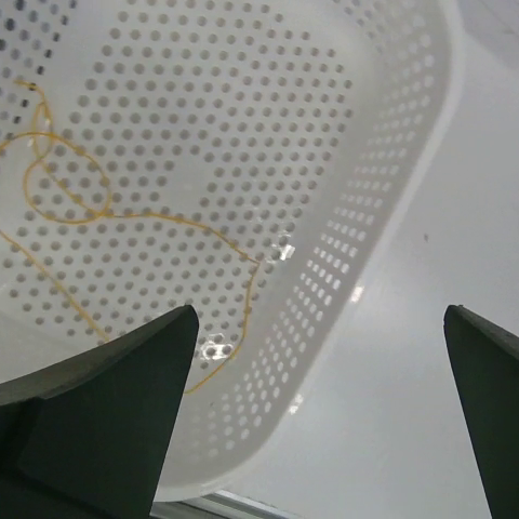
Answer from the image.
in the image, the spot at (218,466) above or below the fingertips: below
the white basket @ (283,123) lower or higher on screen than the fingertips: higher
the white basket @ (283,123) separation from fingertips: 0.199 m
